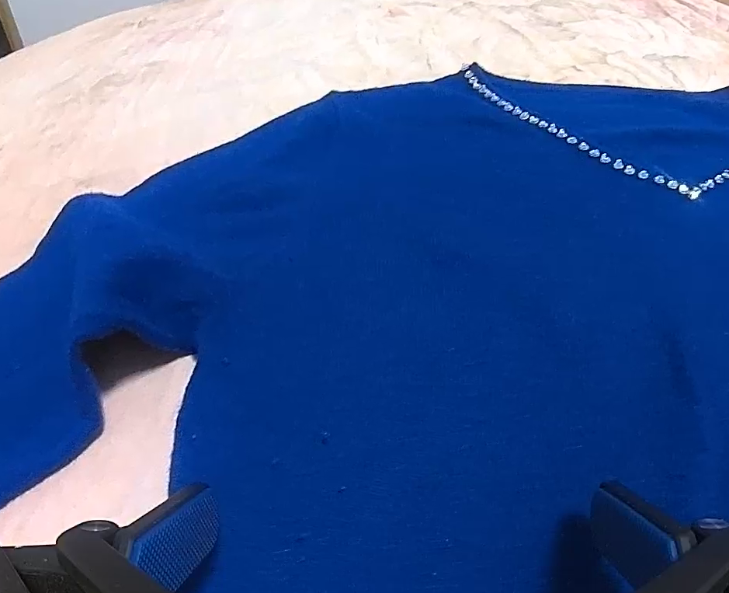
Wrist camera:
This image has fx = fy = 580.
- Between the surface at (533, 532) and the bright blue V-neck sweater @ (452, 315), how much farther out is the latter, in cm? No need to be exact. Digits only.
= 6
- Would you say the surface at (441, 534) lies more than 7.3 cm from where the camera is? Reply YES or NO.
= YES
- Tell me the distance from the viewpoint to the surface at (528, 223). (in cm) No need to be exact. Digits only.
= 23
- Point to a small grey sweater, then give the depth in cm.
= Small grey sweater not found
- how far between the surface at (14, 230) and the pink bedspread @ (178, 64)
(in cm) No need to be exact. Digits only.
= 20
